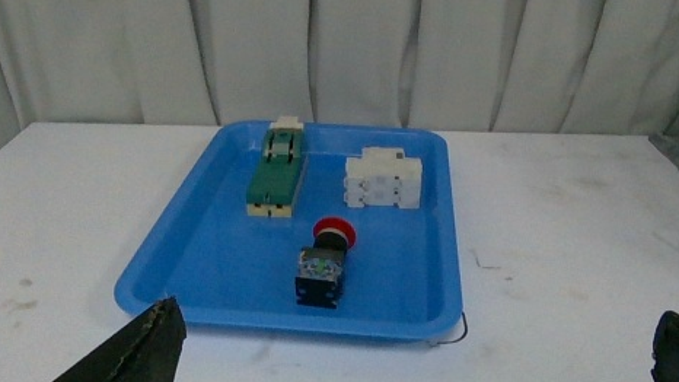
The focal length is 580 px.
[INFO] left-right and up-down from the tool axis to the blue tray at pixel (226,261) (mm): left: 122; down: 245
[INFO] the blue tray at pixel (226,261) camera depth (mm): 510
